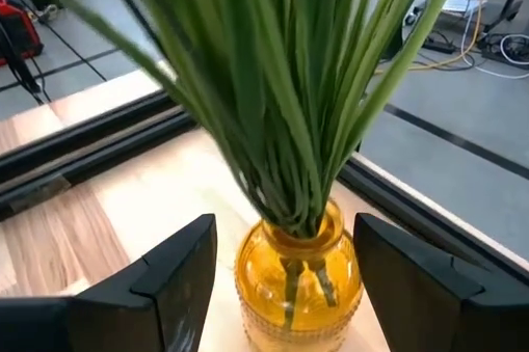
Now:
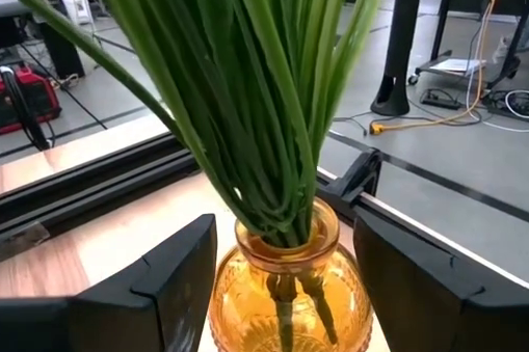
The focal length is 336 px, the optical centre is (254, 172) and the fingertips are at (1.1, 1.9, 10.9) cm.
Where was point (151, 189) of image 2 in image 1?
[156, 143]
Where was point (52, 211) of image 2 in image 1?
[70, 163]
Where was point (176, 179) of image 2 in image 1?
[178, 133]
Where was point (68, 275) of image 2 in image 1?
[93, 220]
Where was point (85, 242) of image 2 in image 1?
[103, 191]
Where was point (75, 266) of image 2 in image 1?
[97, 212]
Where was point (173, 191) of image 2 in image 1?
[177, 145]
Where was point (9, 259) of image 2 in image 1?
[38, 205]
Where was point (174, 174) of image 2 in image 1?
[176, 130]
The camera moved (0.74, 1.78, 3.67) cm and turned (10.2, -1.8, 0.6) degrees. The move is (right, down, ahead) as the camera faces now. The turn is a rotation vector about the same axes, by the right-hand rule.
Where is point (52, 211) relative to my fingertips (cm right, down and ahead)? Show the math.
Same point in image 1: (70, 163)
Lens distortion: small
With the camera's turn undone = (70, 163) rotated by (-10.2, 1.8, -0.6) degrees = (82, 225)
Parallax in x = 82 - 52 = 30 px
Pixels from centre = 82 - 254 = -172 px
Depth = (focal length * move right - pixels from centre * move ahead) / parallax = (336 * 0.74 - (-172) * 3.67) / 30 = (248.64 - (-631.24)) / 30 = 879.88 / 30 = 29.3 cm
Right of the camera ≈ -17.8 cm
Down from the camera ≈ 3.5 cm
From the fingertips = (right, down, depth) - fingertips = (-17.8, 3.5, 29.3) - (1.1, 1.9, 10.9) = (-18.9, 1.6, 18.4) cm
If I closed now, would that point be between the fingertips? no
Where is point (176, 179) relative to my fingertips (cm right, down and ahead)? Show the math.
Same point in image 1: (178, 133)
Lens distortion: small
With the camera's turn undone = (178, 133) rotated by (-10.2, 1.8, -0.6) degrees = (189, 194)
Parallax in y = 194 - 179 = 15 px
Pixels from centre = 194 - 172 = 22 px
Depth = (focal length * move down - pixels from centre * move ahead) / parallax = (336 * 1.78 - 22 * 3.67) / 15 = (598.08 - 80.74) / 15 = 517.34 / 15 = 34.5 cm
Right of the camera = (x - centre x) * depth / focal length = (176 - 254) * 34.5 / 336 = -8.0 cm
Down from the camera = (y - centre y) * depth / focal length = (179 - 172) * 34.5 / 336 = 0.7 cm
From the fingertips = (right, down, depth) - fingertips = (-8.0, 0.7, 34.5) - (1.1, 1.9, 10.9) = (-9.1, -1.2, 23.6) cm
If I closed now, would that point be between the fingertips? no
